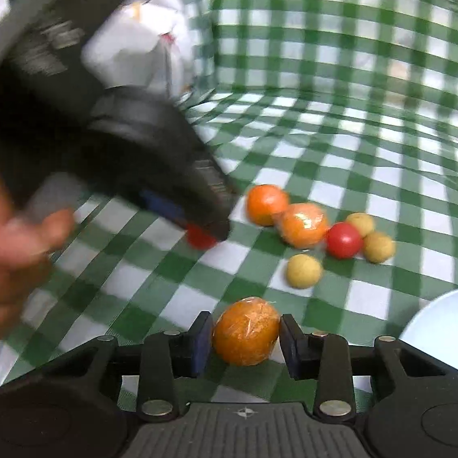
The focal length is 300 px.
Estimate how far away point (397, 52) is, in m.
0.370
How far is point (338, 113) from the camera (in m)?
0.436
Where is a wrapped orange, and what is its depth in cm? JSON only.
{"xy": [246, 336], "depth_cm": 12.9}
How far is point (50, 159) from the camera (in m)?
0.089
